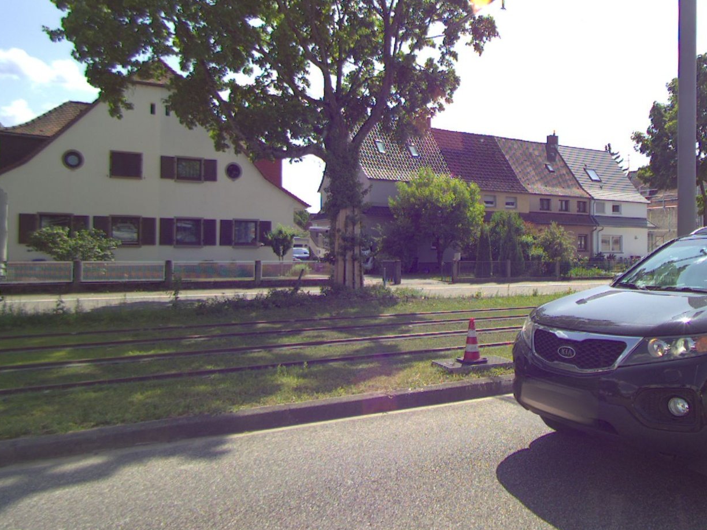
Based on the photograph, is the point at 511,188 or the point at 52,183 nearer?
the point at 52,183

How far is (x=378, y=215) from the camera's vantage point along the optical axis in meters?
35.9

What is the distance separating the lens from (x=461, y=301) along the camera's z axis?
49.1 ft

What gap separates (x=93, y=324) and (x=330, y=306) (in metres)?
4.89

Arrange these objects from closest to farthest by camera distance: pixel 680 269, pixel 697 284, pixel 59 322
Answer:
1. pixel 697 284
2. pixel 680 269
3. pixel 59 322

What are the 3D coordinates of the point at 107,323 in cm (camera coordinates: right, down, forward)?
(-453, 105, 1150)

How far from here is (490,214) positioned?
32296 mm

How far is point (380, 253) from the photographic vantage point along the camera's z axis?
1277 inches

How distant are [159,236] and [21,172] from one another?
5732 mm

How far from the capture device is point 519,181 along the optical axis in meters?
41.1

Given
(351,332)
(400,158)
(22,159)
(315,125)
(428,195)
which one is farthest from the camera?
(400,158)

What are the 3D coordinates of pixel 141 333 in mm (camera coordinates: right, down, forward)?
(-3565, 1110, 10412)

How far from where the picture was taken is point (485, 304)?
14339 mm

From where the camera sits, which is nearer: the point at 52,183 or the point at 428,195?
the point at 52,183

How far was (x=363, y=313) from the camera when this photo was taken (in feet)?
42.2

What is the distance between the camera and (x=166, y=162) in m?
27.4

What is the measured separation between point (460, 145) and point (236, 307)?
32.1 m

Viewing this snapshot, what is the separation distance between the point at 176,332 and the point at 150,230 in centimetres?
1798

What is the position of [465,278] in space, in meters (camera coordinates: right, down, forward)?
(5.23, 0.63, 26.15)

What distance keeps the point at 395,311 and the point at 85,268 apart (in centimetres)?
1576

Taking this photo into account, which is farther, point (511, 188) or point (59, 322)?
point (511, 188)

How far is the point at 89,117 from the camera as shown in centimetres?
2625

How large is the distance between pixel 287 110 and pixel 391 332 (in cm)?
819
